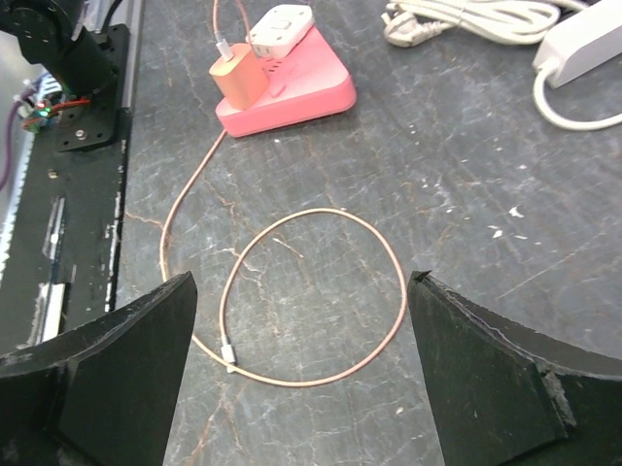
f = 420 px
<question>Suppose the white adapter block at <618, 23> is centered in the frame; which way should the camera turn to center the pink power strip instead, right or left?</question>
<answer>Left</answer>
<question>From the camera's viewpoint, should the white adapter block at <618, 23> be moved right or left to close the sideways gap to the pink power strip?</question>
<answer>Left</answer>
